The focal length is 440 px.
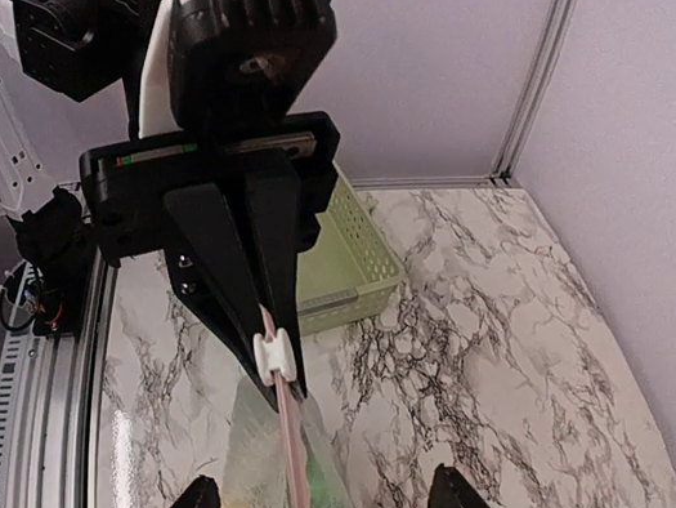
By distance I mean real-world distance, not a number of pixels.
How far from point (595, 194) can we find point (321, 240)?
1.450ft

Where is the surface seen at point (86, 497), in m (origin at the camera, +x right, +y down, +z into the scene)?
(-0.257, 0.249, 0.358)

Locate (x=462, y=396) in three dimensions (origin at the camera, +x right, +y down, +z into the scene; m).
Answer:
(0.149, 0.166, 0.493)

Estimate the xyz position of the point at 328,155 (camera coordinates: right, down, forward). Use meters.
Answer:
(-0.004, -0.041, 0.181)

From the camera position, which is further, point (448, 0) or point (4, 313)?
point (448, 0)

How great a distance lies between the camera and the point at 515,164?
82.8 cm

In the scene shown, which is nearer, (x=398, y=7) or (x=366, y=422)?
(x=366, y=422)

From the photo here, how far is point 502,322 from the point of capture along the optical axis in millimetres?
572

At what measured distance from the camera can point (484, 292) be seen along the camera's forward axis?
1.991ft

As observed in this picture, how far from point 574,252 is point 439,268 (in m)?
0.261

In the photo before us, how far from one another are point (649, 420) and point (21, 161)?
841 millimetres

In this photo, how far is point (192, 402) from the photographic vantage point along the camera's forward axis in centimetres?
45.1

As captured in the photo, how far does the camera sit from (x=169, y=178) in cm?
13.9

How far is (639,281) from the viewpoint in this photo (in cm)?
54.3

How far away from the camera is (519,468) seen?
43.3 centimetres

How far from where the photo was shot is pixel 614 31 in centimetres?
53.0

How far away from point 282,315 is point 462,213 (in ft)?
2.049

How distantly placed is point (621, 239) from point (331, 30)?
648mm

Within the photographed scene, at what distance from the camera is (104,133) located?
2.125 ft

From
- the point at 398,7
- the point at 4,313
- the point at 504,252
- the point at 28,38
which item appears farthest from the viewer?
the point at 504,252

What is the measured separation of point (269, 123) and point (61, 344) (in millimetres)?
496

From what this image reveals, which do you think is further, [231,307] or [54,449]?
[54,449]

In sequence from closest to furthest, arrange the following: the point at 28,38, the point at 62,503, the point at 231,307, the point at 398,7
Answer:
the point at 231,307 → the point at 28,38 → the point at 62,503 → the point at 398,7
